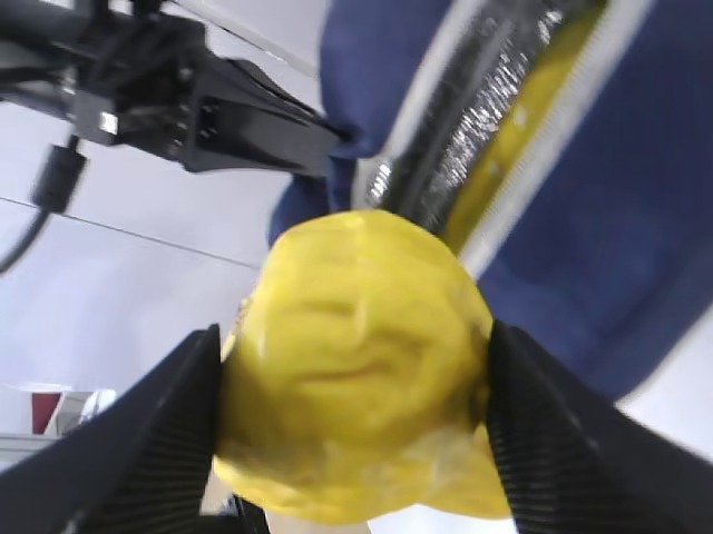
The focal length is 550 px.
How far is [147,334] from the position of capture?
3.730ft

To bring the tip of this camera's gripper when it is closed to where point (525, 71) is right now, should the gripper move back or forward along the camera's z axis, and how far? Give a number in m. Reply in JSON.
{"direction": "forward", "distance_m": 0.070}

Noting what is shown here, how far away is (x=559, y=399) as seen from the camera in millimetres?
85

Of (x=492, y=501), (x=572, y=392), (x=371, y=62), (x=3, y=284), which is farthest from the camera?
(x=3, y=284)

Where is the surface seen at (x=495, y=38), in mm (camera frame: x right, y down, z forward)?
(47, -73, 191)

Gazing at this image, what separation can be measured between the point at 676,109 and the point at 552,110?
0.126 feet

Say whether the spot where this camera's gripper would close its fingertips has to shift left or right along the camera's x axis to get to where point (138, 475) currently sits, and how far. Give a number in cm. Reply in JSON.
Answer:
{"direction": "left", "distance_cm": 2.8}

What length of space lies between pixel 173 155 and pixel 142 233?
78.6cm

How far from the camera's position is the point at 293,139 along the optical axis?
10.75 inches

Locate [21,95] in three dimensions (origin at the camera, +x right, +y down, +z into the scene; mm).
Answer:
(-167, -75, 272)

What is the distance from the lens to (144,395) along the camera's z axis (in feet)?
0.289

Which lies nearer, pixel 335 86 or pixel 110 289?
pixel 335 86

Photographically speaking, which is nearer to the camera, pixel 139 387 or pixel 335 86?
pixel 139 387

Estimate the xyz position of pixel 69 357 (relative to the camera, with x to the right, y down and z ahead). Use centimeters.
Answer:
(-57.0, 21.9, 108.7)

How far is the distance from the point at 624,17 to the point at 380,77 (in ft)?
0.297

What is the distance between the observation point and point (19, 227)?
970mm

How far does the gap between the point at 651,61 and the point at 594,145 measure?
0.031 m

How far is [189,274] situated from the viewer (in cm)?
109.5

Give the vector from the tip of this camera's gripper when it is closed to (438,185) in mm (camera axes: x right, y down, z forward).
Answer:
(34, -51, 106)

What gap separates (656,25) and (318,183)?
168mm

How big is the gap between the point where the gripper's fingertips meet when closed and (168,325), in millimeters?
1110

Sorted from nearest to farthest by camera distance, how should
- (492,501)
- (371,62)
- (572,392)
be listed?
1. (572,392)
2. (492,501)
3. (371,62)

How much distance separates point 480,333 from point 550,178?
0.112 m

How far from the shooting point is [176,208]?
0.993m

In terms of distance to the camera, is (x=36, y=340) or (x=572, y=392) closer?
(x=572, y=392)

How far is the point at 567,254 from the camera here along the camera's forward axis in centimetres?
21.6

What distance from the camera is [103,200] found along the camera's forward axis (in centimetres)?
93.2
